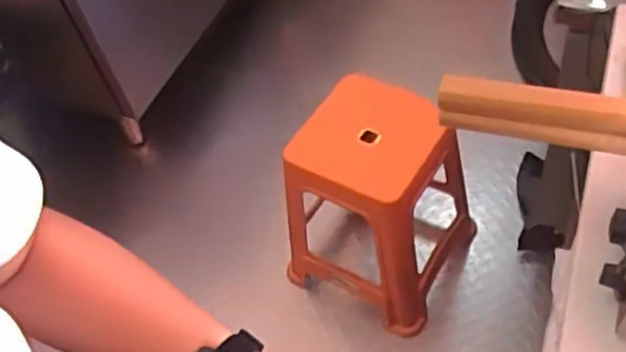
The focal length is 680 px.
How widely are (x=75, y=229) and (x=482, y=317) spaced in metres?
1.264

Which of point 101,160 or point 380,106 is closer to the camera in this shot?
point 380,106

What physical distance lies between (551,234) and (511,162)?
33.2cm

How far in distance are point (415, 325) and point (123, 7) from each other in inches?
50.60

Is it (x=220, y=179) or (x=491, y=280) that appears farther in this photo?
(x=220, y=179)

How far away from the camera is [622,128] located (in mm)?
580

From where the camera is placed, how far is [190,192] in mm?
2152

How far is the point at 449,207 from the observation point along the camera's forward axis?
1.728 metres

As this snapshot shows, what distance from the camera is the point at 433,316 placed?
5.205ft

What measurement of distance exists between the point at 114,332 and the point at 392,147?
3.182 feet

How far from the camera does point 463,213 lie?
5.227 ft

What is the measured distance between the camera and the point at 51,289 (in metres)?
0.446

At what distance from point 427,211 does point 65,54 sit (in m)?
0.997

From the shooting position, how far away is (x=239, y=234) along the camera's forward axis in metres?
2.004

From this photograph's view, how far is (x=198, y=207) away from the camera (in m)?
2.114

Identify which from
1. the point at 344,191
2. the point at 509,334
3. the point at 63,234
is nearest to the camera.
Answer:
the point at 63,234

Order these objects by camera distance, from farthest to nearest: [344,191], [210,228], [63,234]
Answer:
[210,228] > [344,191] > [63,234]

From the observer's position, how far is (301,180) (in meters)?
1.357

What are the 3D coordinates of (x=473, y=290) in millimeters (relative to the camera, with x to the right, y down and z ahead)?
(392, 279, 1609)

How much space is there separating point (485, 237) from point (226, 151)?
942 mm

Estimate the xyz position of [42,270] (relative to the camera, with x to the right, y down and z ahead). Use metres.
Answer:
(-0.172, 0.061, 0.449)

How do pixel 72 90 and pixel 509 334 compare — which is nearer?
pixel 509 334

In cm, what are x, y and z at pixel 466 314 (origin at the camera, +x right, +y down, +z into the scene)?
(36.7, 33.2, 157.9)
